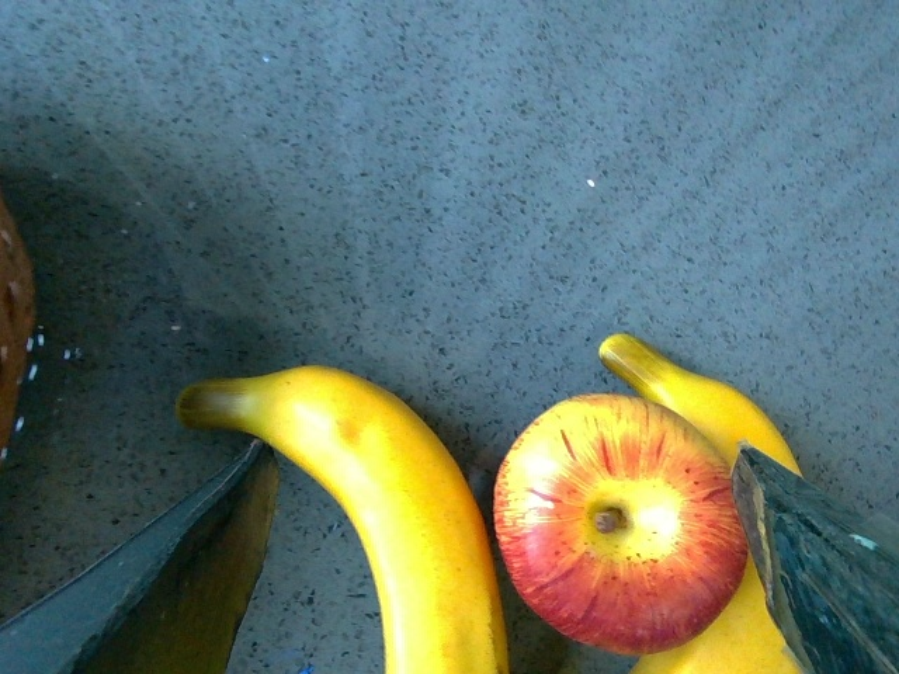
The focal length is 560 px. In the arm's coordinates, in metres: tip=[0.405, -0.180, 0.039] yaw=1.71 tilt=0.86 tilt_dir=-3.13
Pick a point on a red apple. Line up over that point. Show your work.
Red apple: at (620, 532)
Going straight down, the gripper lands at: (436, 490)
Offset right in the image ≈ 0.049 m
Offset up in the image ≈ -0.012 m
Image right, in the arm's axes = (cos(yaw), sin(yaw)) = (cos(1.71), sin(1.71)) = (-0.139, 0.990)
Image up, in the arm's axes = (-sin(yaw), cos(yaw)) = (-0.990, -0.139)
Move = offset right · image right + offset up · image up = 0.049 · (-0.139, 0.990) + (-0.012) · (-0.990, -0.139) = (0.005, 0.050) m
Target = tip + move = (0.405, -0.180) + (0.005, 0.050) = (0.410, -0.130) m
Distance to move = √(0.005² + 0.050²) = 0.050 m
Lined up before moving (within 0.02 m)? 0.050 ≥ 0.02, so no
